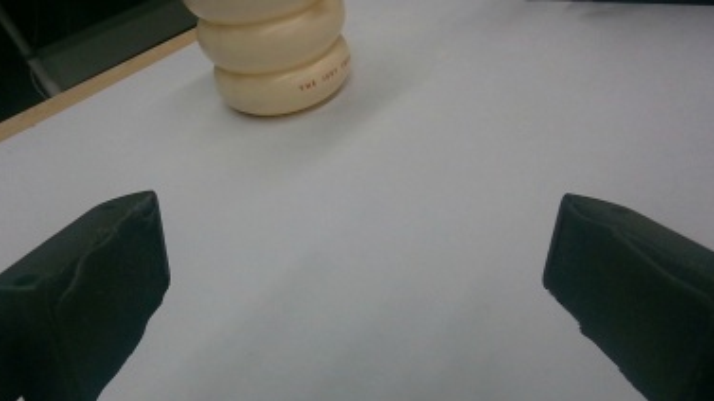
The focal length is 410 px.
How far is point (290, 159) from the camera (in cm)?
25.6
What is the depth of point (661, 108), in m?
0.23
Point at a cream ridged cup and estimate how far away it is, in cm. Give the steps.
Location: (277, 57)
Opposite edges: (209, 58), (349, 58)
Span in pixels = 349 - 209 = 140 px
Physical span ~ 9.5 cm
Distance = focal length * physical span / span in pixels = 410 * 9.5 / 140 = 27.8 cm
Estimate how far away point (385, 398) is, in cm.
14.8
